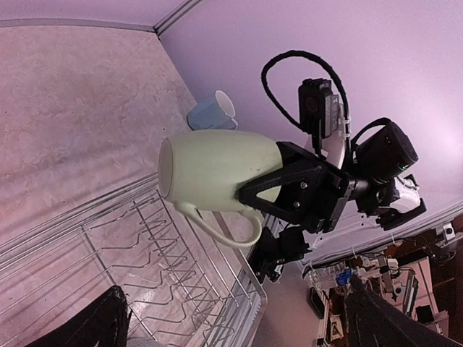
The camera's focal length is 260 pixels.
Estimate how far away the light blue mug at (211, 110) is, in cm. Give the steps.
True size ≈ 11.4 cm
Endpoints: (191, 110), (234, 110)
Size in pixels = 234 − 191 = 43 px
Distance from the camera = focal length × true size / size in pixels = 260 × 11.4 / 43 = 68.9 cm
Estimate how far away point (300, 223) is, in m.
0.251
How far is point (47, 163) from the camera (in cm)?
30.9
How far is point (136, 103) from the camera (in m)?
0.527
